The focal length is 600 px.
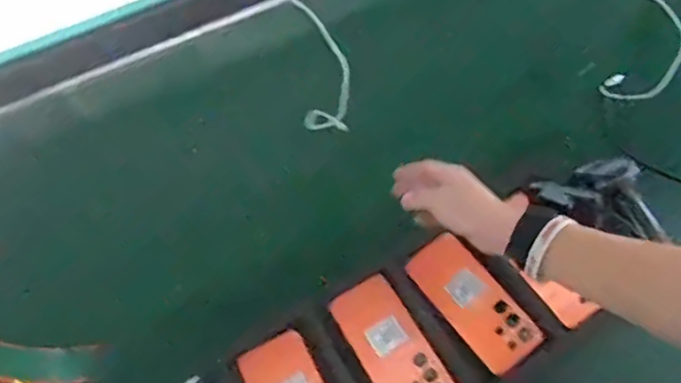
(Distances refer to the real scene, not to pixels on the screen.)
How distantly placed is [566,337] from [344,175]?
32.6cm

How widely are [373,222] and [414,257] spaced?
2.67 inches

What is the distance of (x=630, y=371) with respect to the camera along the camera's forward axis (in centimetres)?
64.8

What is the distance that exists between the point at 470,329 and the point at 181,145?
0.409 m

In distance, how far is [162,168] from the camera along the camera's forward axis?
2.417ft

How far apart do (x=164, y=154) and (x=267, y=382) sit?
296 mm

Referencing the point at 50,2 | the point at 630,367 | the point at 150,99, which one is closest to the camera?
the point at 50,2

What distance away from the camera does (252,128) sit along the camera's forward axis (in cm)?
73.7

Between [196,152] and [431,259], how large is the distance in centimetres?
31.5

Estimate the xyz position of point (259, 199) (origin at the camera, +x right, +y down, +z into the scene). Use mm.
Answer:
(-101, 9, 753)

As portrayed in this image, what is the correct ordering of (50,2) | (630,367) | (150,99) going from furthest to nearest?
1. (150,99)
2. (630,367)
3. (50,2)

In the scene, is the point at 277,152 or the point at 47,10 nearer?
the point at 47,10

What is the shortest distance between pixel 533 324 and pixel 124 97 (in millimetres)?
544

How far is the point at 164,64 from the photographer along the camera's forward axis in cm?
70.2

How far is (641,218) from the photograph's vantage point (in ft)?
2.357

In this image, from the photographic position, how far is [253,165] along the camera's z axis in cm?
74.7

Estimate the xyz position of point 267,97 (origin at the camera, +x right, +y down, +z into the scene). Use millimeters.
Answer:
(-88, -114, 729)

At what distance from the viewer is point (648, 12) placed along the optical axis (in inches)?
28.78

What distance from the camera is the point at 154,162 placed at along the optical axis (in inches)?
28.87

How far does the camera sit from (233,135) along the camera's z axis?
2.416 feet

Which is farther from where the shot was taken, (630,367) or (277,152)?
(277,152)

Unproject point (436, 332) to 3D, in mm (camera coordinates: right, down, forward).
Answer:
(112, 165, 695)

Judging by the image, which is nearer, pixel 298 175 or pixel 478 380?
pixel 478 380
